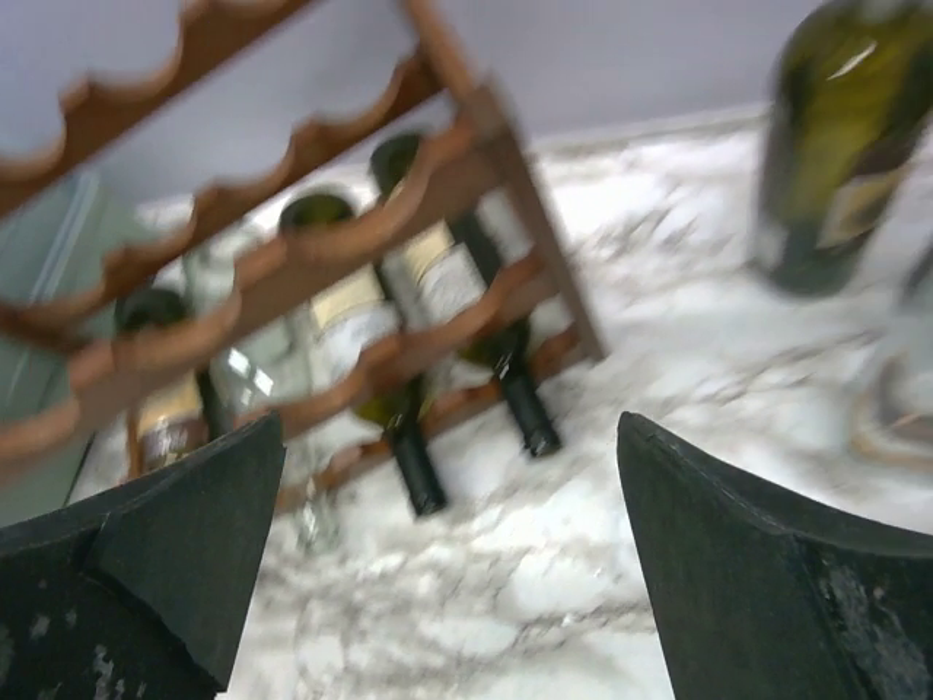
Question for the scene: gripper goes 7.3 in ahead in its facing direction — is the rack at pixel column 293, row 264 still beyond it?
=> no
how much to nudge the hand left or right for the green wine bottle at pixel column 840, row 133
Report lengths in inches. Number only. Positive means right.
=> 7.0
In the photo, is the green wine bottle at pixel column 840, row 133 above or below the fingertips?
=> above
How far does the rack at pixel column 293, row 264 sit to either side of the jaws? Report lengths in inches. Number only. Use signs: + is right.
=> -2.7
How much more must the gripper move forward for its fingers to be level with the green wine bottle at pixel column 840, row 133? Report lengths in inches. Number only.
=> 6.4
